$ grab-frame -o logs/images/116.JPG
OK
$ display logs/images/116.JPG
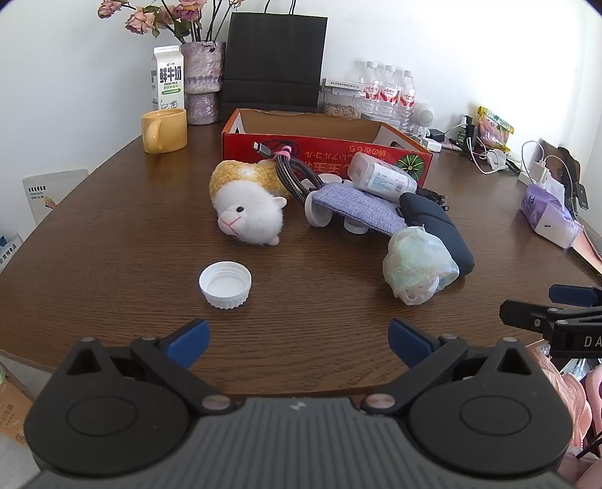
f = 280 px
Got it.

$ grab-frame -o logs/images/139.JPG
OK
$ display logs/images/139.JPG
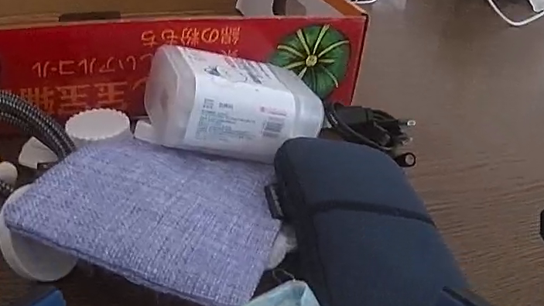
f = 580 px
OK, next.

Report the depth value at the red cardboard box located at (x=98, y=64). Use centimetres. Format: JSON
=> {"value_cm": 31.7}
